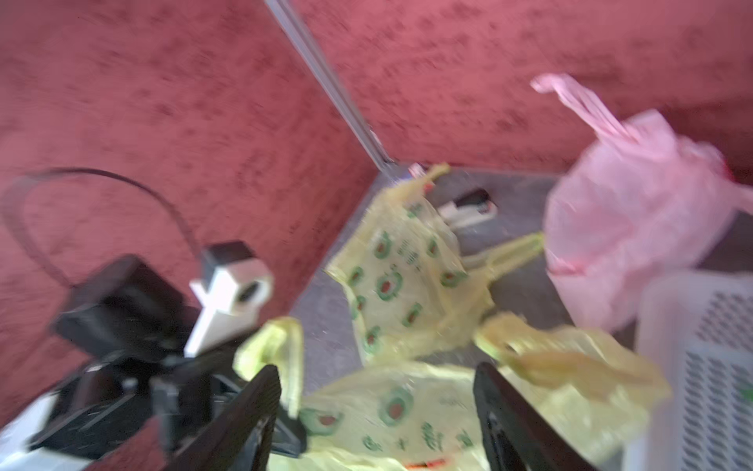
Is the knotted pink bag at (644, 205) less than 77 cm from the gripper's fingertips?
Yes

